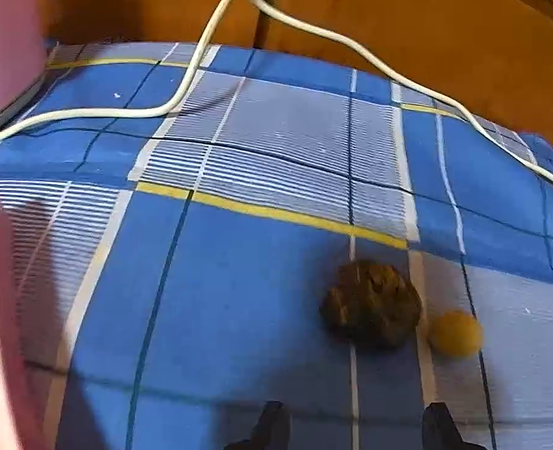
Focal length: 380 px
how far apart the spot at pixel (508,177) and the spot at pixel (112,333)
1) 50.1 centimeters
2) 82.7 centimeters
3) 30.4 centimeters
3
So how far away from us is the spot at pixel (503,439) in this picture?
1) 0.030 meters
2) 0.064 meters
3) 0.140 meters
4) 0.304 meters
3
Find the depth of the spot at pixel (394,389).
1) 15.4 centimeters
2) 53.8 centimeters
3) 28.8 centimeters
1
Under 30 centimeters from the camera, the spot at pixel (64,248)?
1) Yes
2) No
1
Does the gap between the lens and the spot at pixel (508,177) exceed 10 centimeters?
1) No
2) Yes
2
